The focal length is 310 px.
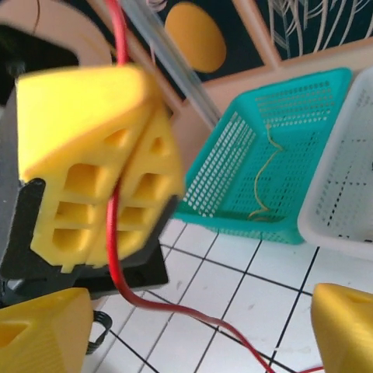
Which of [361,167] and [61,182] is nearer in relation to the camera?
[61,182]

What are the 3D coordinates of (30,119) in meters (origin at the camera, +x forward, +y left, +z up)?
(0.078, 0.039, 0.017)

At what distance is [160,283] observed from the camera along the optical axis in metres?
0.14

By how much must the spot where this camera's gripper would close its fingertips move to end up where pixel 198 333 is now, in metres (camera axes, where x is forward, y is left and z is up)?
(0.390, -0.015, -0.198)

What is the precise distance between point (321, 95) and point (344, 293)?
0.59 m

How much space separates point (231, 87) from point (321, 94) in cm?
28.6

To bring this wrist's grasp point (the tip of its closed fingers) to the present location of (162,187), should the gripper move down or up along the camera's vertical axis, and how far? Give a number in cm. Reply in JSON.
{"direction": "up", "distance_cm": 3.5}

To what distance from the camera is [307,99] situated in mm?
611

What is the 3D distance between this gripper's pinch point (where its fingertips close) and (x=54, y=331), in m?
0.04

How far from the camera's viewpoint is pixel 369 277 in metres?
0.39

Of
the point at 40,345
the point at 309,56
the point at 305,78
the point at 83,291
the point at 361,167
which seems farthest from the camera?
the point at 309,56

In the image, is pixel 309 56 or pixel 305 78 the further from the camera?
pixel 309 56

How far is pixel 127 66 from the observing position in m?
0.08

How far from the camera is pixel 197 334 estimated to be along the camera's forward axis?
483 mm

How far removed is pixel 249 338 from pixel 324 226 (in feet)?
0.62

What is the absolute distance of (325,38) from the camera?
0.58 metres

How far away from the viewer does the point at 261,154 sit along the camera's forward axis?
679mm

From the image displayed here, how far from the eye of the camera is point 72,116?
7.6cm

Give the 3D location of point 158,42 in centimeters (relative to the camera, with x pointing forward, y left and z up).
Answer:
(79.4, 7.1, 37.0)

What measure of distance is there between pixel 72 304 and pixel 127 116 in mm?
52

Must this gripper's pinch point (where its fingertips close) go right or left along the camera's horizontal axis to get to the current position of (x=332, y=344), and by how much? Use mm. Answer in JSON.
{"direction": "right", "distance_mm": 35}

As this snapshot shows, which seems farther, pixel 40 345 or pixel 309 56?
pixel 309 56

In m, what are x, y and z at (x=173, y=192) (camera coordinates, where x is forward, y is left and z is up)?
(0.101, 0.004, -0.002)

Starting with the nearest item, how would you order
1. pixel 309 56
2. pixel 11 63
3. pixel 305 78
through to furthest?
pixel 11 63 < pixel 305 78 < pixel 309 56

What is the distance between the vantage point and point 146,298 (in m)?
0.60

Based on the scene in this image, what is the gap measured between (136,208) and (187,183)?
49.6cm

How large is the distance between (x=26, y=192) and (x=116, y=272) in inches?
1.51
